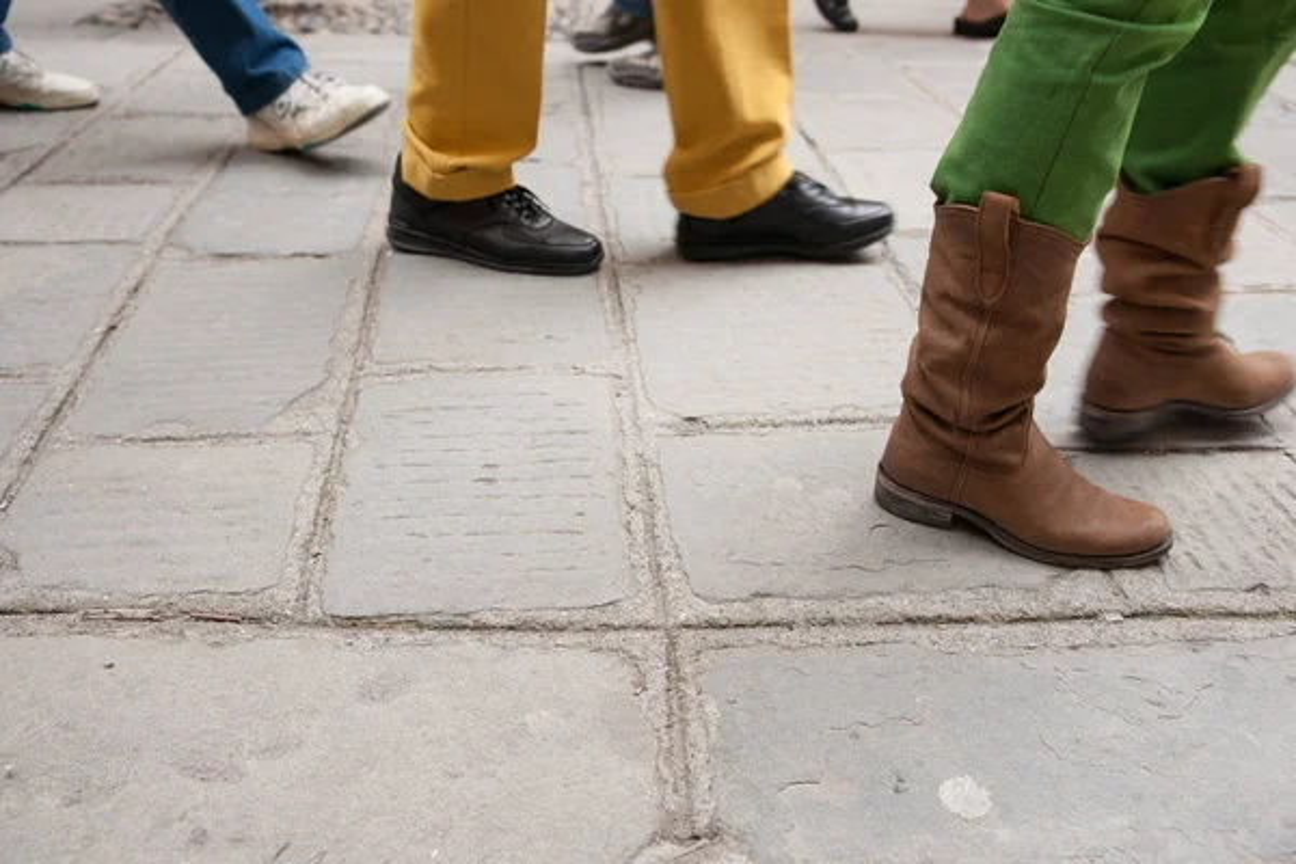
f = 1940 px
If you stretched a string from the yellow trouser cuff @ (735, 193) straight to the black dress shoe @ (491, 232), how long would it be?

0.34 meters

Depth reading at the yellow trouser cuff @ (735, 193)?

2.64 meters

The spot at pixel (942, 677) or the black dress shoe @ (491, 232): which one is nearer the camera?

the spot at pixel (942, 677)

